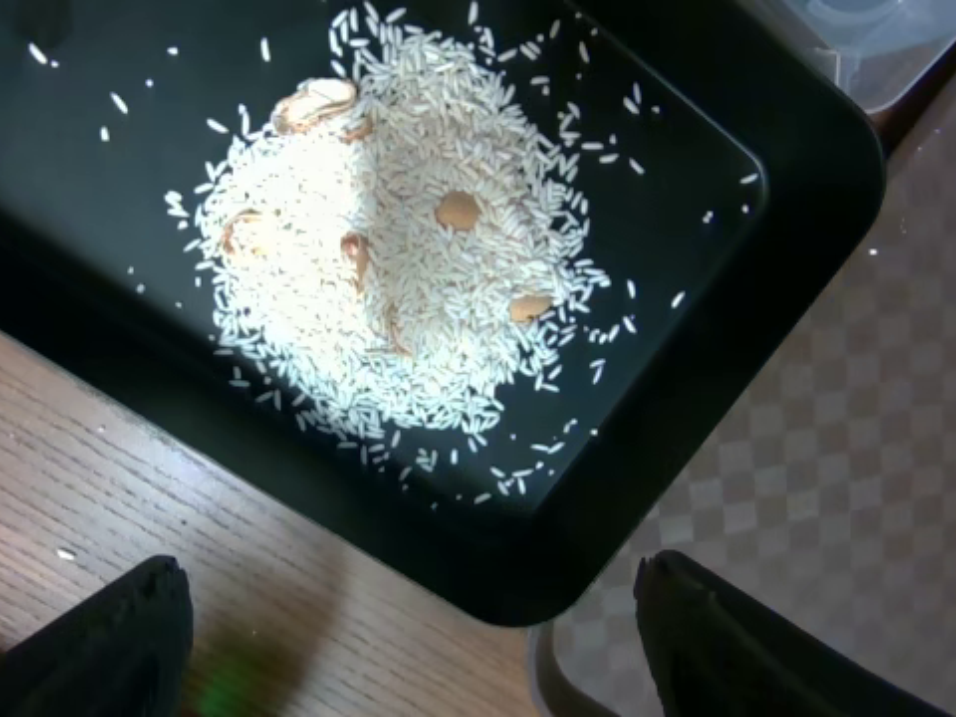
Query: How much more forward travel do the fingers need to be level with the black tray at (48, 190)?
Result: ~13.7 centimeters
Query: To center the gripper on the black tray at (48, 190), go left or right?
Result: Left
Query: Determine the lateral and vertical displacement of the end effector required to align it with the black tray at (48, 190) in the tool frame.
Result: 11.5 centimeters left, 3.0 centimeters up
